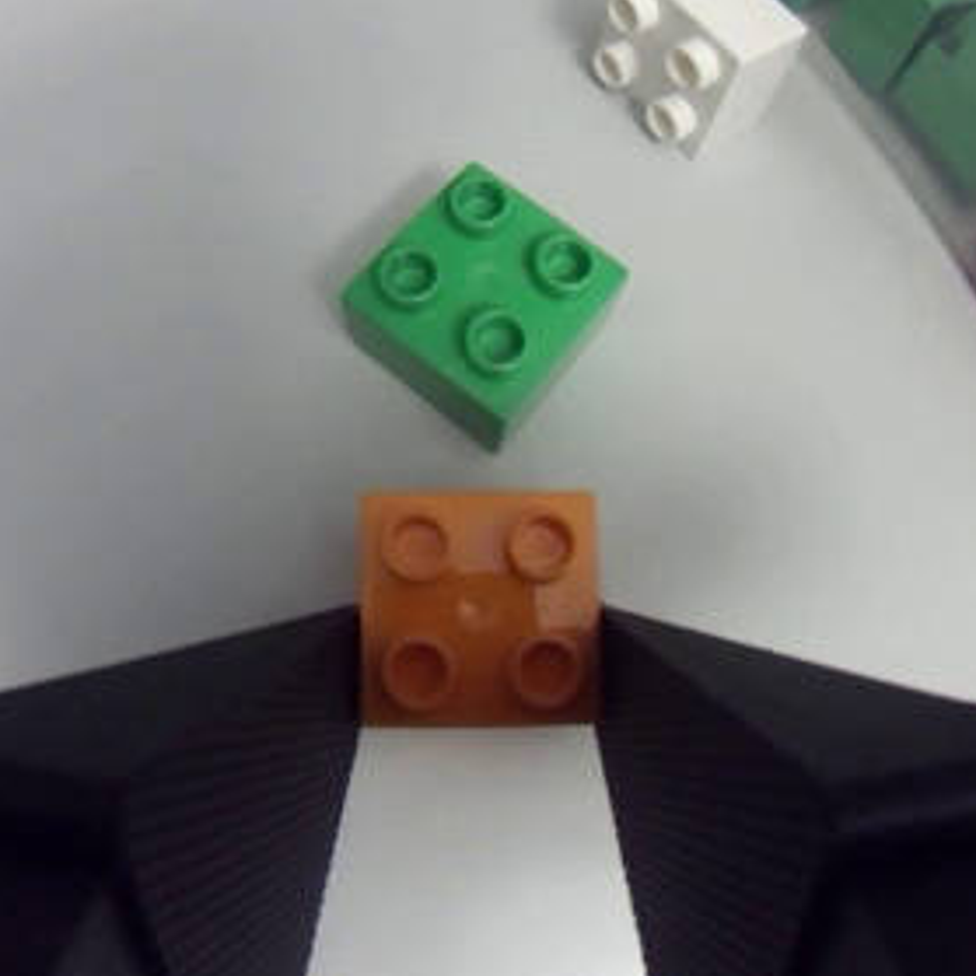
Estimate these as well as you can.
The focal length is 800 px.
- Is the orange brick located at x=477, y=610 too wide for the robot's fingers, which open to 3 inches? Write 1 for yes and 0 for no.
= 0
- When the orange brick located at x=477, y=610 is moved to the white brick located at x=694, y=36, does it go right or left in the photo?
= right
- Which way must the white brick located at x=694, y=36 move to reach the green brick located at x=491, y=299, left or right?
= left
- Image-space vertical direction of the green brick located at x=491, y=299 relative to the white brick located at x=694, y=36: up or down?
= down
- The green brick located at x=491, y=299 remains still. In the picture, must the orange brick located at x=477, y=610 travel down or up to get to it?
= up
